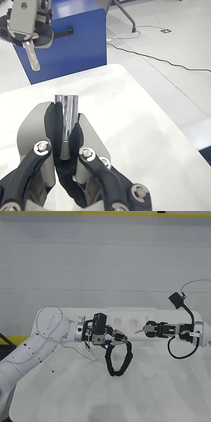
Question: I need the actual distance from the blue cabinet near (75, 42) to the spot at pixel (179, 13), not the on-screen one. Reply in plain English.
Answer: Looks like 3.128 meters.

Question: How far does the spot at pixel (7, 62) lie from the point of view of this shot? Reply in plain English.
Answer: The depth is 2.169 meters.

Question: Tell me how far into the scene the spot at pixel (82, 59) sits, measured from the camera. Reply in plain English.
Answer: I'd say 0.685 meters.

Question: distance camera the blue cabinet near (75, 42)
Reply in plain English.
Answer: Approximately 0.629 meters.

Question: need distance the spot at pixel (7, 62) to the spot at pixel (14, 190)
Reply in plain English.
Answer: About 2.758 meters apart.

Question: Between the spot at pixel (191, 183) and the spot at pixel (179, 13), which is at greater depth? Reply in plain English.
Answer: Farther: the spot at pixel (179, 13)

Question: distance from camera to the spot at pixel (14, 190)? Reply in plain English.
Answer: Depth: 0.055 meters.

